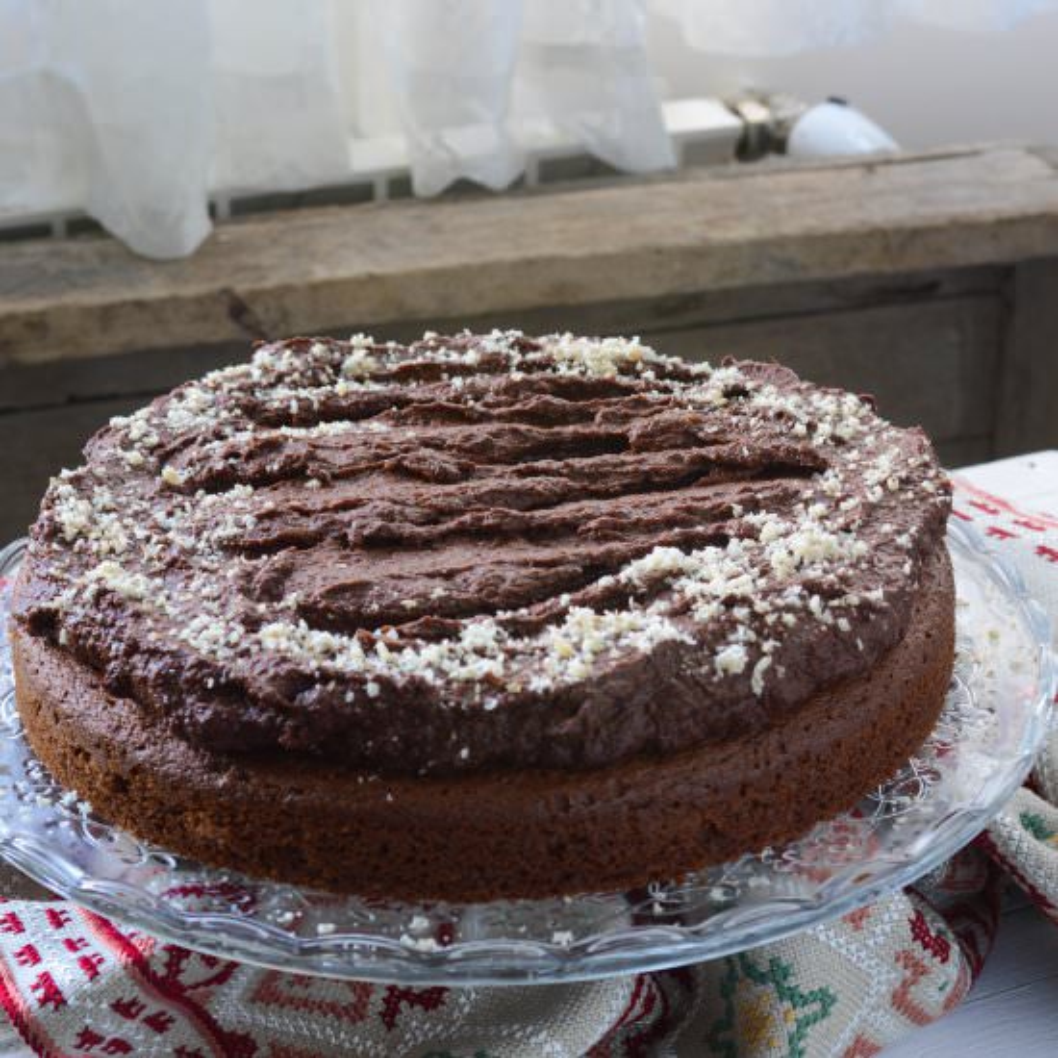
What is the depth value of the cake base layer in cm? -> About 64 cm
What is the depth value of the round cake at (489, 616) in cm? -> About 67 cm
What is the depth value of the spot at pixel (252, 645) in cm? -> About 65 cm
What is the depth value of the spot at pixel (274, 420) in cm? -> About 79 cm
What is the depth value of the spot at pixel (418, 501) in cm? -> About 72 cm
